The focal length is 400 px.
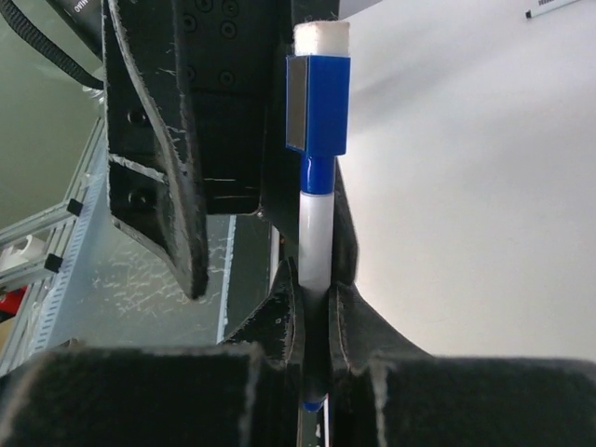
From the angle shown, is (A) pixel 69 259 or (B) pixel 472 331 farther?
(A) pixel 69 259

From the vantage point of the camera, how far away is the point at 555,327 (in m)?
0.308

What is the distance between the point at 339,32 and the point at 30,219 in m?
0.934

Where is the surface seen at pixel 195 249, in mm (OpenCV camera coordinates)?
(-24, 6, 95)

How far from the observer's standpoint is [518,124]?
417mm

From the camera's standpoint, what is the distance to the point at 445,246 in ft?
1.281

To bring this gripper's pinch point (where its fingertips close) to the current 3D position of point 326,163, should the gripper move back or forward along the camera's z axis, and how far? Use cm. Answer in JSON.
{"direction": "back", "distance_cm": 4.8}

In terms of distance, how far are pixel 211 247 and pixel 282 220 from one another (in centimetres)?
41.8

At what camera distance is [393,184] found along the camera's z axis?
460 millimetres

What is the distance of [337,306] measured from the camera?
98 mm

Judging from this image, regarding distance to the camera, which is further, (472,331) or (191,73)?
(472,331)

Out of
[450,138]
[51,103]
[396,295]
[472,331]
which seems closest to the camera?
[472,331]

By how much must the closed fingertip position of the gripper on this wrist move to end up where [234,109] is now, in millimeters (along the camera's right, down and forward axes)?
(-33, -63, 14)

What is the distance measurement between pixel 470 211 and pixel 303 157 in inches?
13.43

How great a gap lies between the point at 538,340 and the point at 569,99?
0.851 feet

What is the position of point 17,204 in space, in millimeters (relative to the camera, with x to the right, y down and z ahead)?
(-1317, -90, 1955)

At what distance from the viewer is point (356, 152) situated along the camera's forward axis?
517 millimetres

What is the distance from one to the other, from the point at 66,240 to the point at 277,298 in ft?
2.589

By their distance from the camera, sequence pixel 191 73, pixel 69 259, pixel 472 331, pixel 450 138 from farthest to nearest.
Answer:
1. pixel 69 259
2. pixel 450 138
3. pixel 472 331
4. pixel 191 73

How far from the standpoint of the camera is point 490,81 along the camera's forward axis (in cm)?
46.5

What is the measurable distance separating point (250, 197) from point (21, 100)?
88.90 inches

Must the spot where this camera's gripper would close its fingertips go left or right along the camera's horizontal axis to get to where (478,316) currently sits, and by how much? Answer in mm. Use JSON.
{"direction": "right", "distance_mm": 150}

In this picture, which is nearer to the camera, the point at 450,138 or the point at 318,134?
the point at 318,134

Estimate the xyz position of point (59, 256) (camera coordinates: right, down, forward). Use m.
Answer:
(-0.424, 0.059, 0.737)

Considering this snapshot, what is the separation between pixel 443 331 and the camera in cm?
35.0

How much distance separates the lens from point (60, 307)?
66.6 cm

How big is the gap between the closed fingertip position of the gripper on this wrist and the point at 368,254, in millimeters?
290
